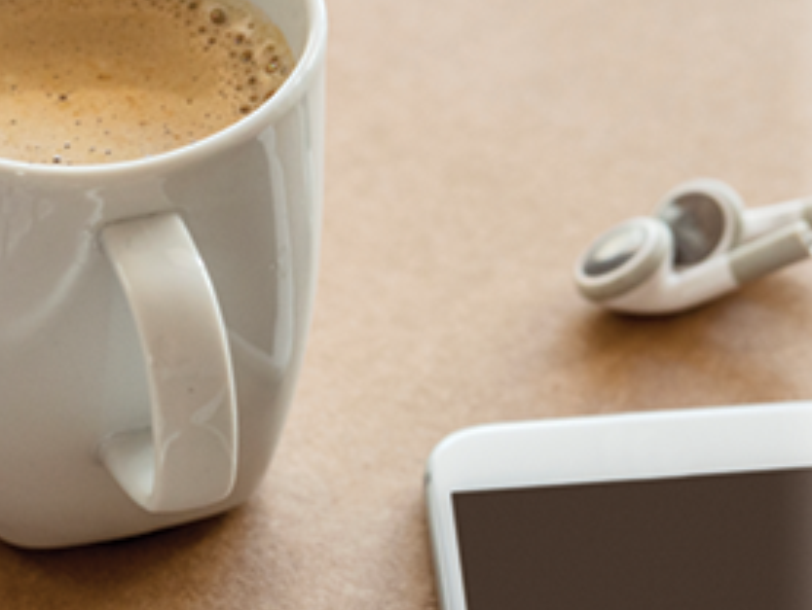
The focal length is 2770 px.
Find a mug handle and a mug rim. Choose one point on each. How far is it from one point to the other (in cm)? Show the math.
Mug handle: at (173, 372), depth: about 45.1 cm
Mug rim: at (83, 170), depth: about 44.2 cm
Offset across the image: about 3.5 cm
Depth offset = 45.1 - 44.2 = 0.9 cm
Distance = sqrt(offset across the image^2 + depth offset^2) = sqrt(3.5^2 + 0.9^2) = 3.6 cm
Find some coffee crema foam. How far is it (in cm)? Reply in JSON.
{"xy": [86, 68], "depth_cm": 49.4}
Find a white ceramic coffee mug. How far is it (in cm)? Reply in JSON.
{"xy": [92, 261], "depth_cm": 45.4}
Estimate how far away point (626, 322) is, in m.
0.56
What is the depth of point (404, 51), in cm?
62.0
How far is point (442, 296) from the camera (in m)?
0.57
